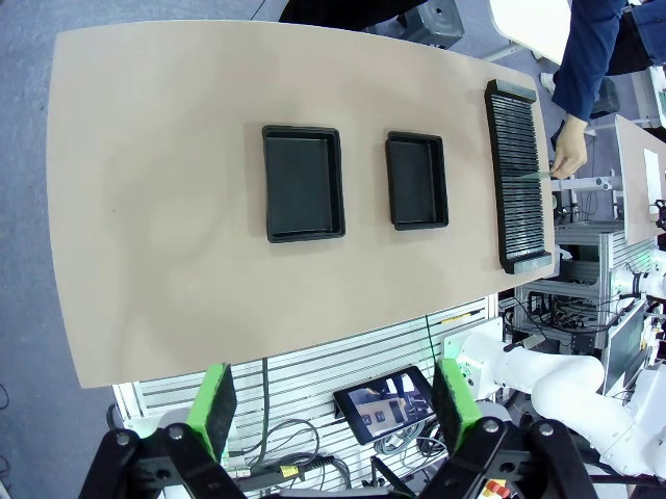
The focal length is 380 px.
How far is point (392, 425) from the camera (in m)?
0.788
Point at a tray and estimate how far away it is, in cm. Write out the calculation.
Location: (304, 174)
Edge pixels: (268, 184), (340, 181)
Size in the image = sqrt((340 - 268)^2 + (184 - 181)^2) = 72 px
Actual size: about 12.6 cm
Depth = focal length * actual size / size in the image = 380 * 12.6 / 72 = 66.5 cm
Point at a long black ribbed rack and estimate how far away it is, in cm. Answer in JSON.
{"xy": [510, 101], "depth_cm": 83.8}
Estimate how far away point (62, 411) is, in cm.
114.4
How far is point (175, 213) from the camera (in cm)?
54.7
